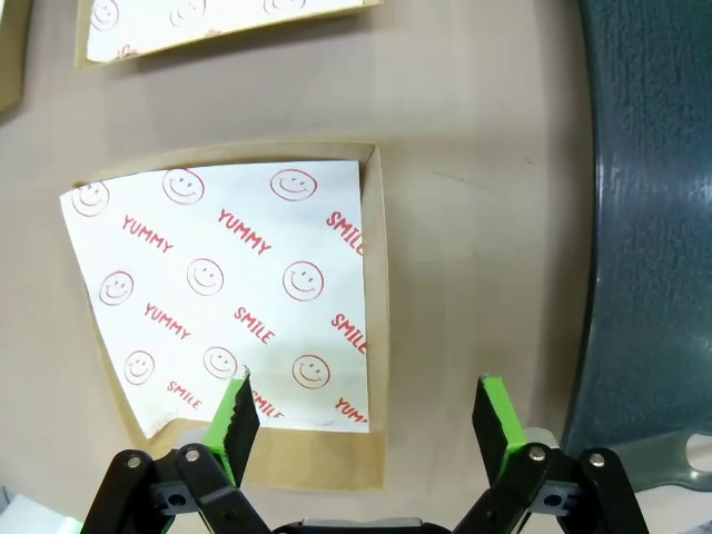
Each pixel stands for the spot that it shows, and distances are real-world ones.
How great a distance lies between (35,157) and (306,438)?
210 millimetres

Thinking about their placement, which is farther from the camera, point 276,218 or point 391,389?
point 391,389

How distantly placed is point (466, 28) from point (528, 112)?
4.2 centimetres

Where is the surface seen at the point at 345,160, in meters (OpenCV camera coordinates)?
(-0.006, -0.044, 0.149)

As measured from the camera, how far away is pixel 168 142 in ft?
0.509

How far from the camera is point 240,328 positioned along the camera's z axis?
0.570ft

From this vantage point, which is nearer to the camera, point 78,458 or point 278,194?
point 278,194

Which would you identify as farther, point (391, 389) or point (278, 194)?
point (391, 389)

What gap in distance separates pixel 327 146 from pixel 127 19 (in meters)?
0.112

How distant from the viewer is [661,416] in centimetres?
16.9

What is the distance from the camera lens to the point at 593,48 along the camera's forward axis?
128 mm

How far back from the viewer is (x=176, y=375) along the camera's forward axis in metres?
0.184

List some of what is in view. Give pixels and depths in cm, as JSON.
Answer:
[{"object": "box wall", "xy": [377, 279], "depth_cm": 16.2}]

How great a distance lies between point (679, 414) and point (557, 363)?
0.097 metres

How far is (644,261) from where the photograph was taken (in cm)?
15.0

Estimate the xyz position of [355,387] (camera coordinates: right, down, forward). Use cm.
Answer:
(-0.3, 5.0, 17.6)

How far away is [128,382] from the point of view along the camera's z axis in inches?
6.57

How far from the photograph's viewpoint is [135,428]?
0.565 ft
